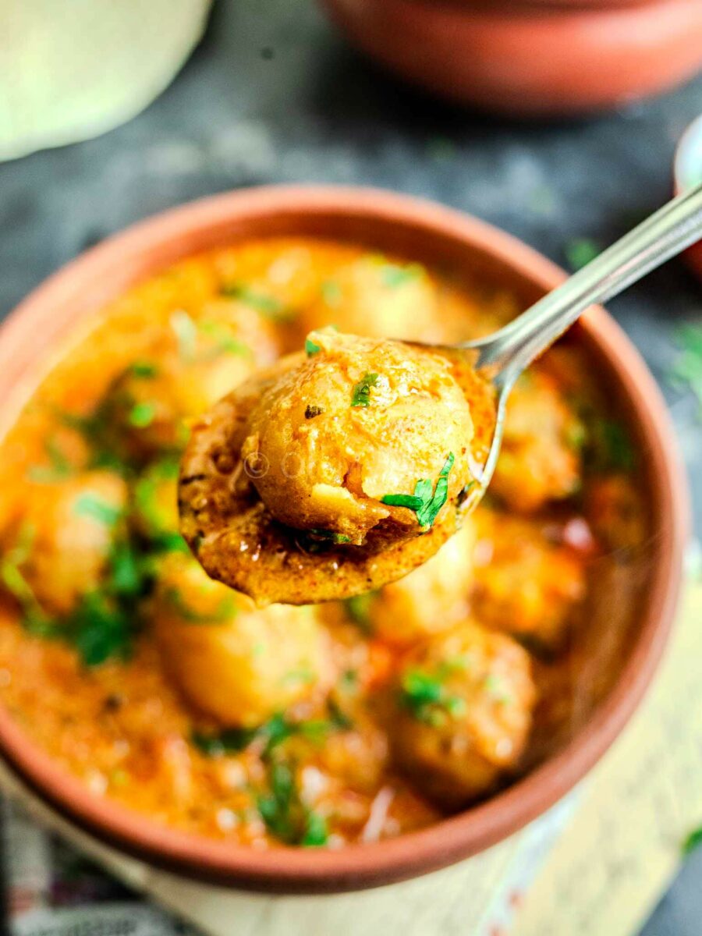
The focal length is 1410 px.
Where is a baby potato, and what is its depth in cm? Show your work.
Location: (357, 434)
Edge pixels: (253, 477), (462, 391)
Size in the image = √((462 - 253)² + (477 - 391)²) = 226 px
Physical size ≈ 3.6 cm
Depth = focal length · physical size / size in the image = 1410 · 3.6 / 226 = 22.5 cm
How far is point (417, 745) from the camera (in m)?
0.310
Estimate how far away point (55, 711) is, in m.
0.314
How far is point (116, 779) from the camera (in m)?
0.309
